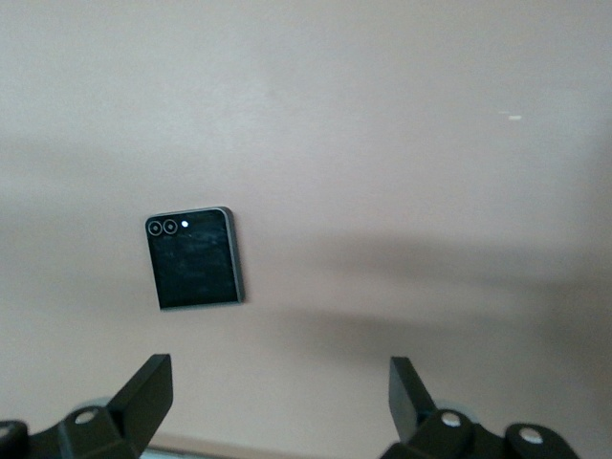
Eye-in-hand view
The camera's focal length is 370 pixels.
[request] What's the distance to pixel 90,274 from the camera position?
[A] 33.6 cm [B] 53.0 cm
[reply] A
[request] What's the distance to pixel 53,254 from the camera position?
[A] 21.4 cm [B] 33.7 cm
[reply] B
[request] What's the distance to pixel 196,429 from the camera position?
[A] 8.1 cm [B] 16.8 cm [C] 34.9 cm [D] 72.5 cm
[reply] C
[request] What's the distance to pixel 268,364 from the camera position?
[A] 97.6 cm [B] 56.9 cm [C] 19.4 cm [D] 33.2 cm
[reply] D
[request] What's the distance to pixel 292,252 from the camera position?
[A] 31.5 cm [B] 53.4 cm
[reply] A
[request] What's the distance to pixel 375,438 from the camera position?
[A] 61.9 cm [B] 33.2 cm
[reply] B
